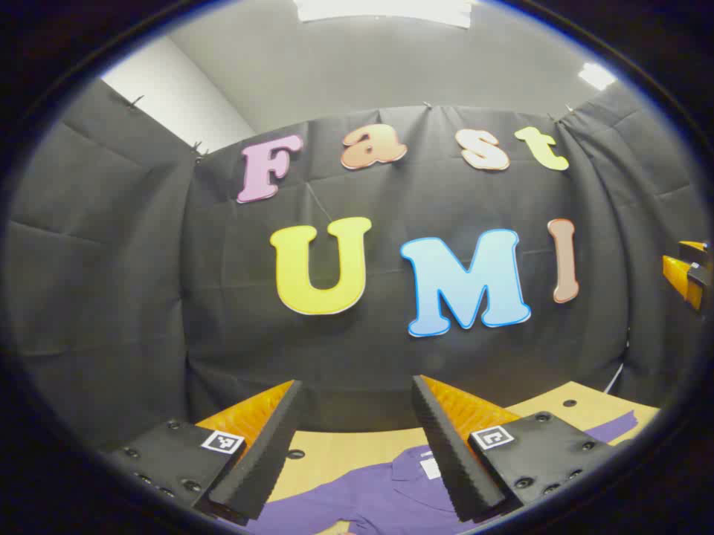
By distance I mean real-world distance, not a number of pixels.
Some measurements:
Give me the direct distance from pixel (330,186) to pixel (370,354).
28.5 inches
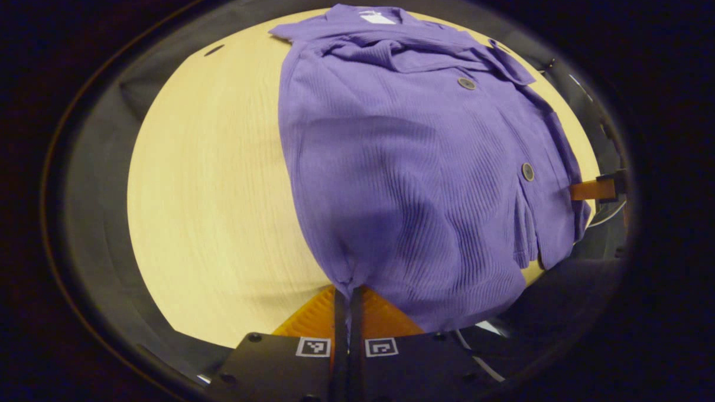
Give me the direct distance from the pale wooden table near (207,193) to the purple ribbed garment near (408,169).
7.1 inches
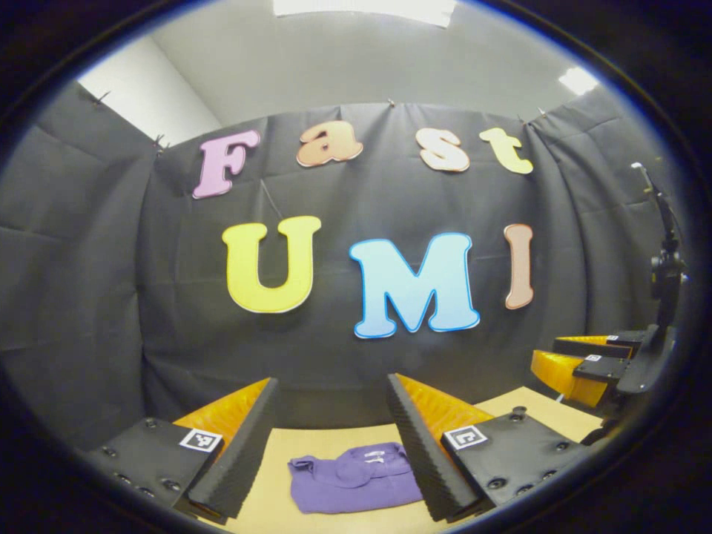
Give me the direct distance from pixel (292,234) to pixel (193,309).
20.1 inches
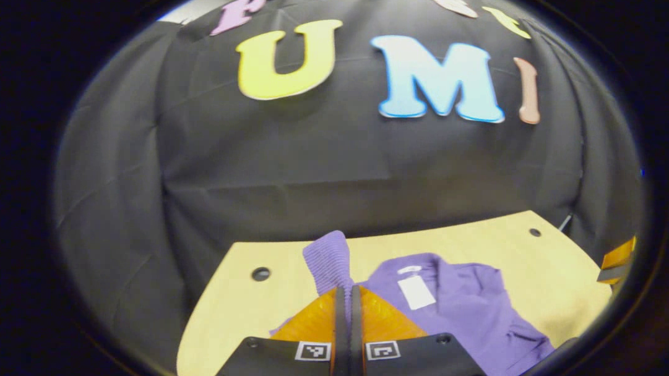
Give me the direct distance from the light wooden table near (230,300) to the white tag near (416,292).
17.3 inches
